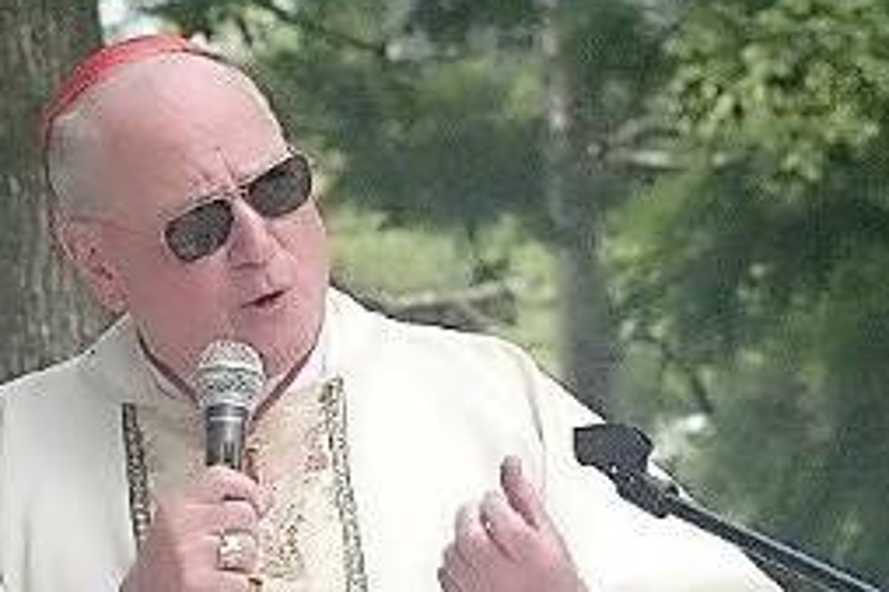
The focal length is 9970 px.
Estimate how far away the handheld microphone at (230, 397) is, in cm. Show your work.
Opposite edges: (235, 341), (219, 467)
Actual span across the line of sight ≈ 11.0 cm
Span in the image = √((235 - 219)² + (467 - 341)²) = 127 px
Depth = focal length × actual span / span in the image = 9970 × 11.0 / 127 = 863.5 cm
